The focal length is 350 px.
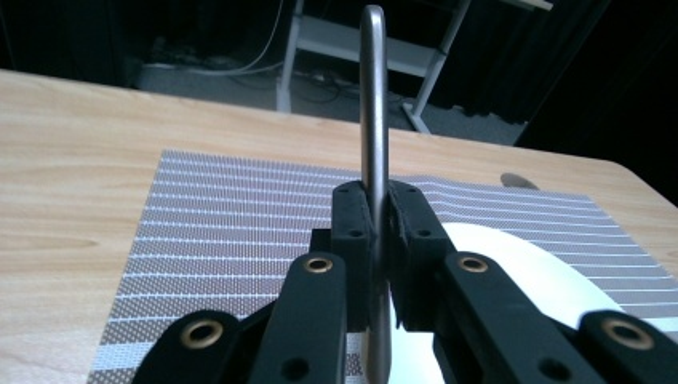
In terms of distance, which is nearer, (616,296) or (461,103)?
(616,296)

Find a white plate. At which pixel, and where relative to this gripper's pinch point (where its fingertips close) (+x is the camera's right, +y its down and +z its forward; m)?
(530, 272), offset (0.134, 0.054, 0.147)

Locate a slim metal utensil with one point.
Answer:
(376, 104)

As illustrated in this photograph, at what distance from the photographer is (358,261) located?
0.248ft

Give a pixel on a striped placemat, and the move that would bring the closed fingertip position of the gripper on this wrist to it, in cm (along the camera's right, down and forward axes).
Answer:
(242,210), offset (-7.7, 0.6, 12.9)

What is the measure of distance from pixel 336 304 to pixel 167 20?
201.6cm

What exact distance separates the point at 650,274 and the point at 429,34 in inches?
70.16

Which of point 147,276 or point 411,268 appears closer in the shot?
point 411,268

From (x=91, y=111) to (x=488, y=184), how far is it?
1.213 feet

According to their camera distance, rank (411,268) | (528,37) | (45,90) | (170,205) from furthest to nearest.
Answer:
(528,37) > (45,90) > (170,205) > (411,268)

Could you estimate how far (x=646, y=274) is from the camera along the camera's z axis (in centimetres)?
31.6

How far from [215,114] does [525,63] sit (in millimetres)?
2353

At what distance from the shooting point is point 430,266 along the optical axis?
7.5cm

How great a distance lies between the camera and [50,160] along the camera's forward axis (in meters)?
0.23

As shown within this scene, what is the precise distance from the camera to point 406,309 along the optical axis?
7.7cm

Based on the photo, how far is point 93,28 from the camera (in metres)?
1.08

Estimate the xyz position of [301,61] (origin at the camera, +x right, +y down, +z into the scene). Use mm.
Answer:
(-205, -727, 1933)

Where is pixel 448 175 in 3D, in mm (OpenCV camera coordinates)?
(113, -17, 354)

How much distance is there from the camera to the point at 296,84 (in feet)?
6.07

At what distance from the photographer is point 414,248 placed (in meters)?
0.07
